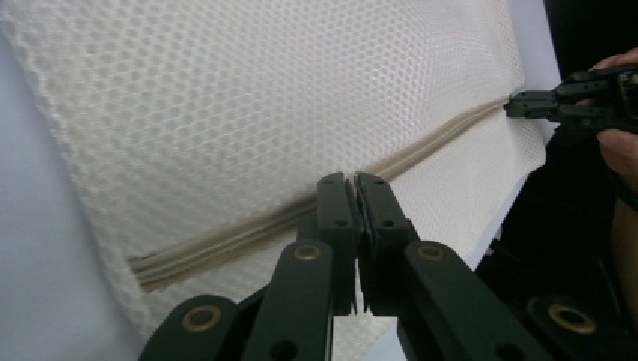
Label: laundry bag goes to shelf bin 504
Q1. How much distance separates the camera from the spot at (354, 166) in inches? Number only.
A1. 6.4

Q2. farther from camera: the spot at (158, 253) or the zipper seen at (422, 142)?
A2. zipper seen at (422, 142)

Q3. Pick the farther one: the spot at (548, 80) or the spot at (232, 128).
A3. spot at (548, 80)

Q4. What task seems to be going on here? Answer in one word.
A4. Zipping

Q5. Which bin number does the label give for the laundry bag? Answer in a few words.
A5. Bin 504

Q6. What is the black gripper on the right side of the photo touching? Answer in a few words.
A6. The end of the zipper

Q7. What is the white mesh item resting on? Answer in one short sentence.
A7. The white mesh item is on a pale, smooth surface.

